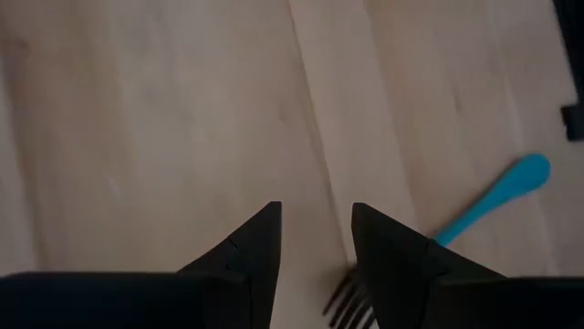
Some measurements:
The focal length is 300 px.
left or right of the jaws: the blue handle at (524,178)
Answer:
right
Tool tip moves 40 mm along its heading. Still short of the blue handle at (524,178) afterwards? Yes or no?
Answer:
yes
